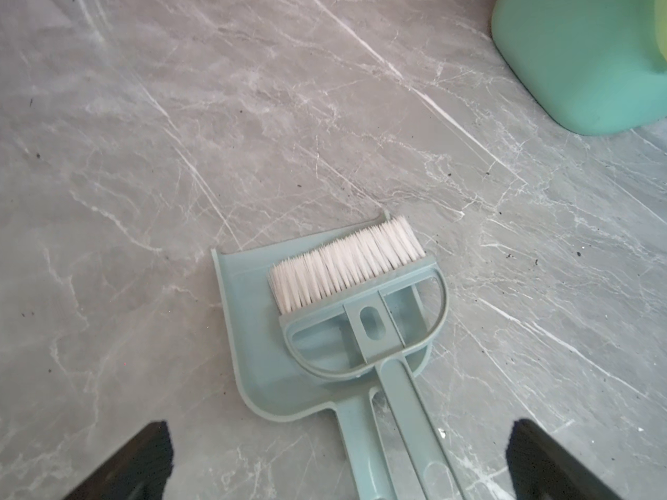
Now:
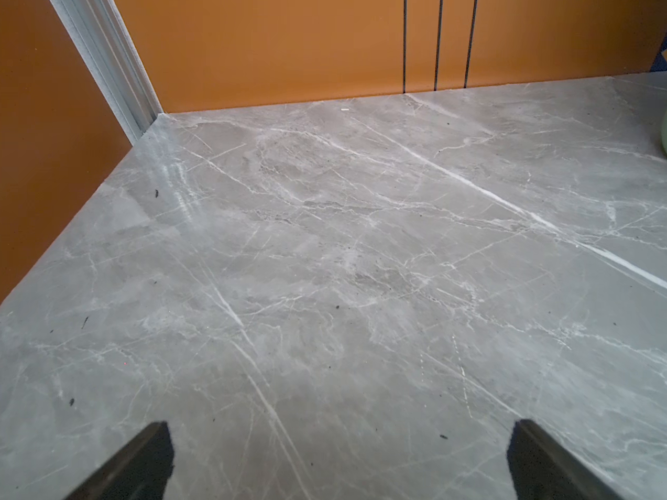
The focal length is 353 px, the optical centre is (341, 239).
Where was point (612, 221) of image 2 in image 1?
[437, 76]
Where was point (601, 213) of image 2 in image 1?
[433, 69]
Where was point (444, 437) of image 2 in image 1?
[299, 186]
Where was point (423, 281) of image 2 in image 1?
[304, 101]
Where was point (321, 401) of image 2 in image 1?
[226, 165]
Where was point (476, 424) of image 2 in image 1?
[319, 181]
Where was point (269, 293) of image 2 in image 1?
[188, 96]
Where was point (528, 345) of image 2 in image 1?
[360, 144]
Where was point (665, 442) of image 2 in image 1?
[413, 192]
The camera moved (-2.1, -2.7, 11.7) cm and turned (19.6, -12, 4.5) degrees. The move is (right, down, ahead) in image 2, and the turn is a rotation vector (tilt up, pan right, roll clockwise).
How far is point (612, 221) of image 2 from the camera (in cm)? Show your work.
Same point in image 1: (437, 76)
Lens distortion: small, but non-square pixels can throw off triangulation
Depth ≈ 23.8 cm
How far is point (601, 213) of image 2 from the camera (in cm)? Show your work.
Same point in image 1: (433, 69)
Lens distortion: small, but non-square pixels can throw off triangulation
Depth ≈ 24.4 cm
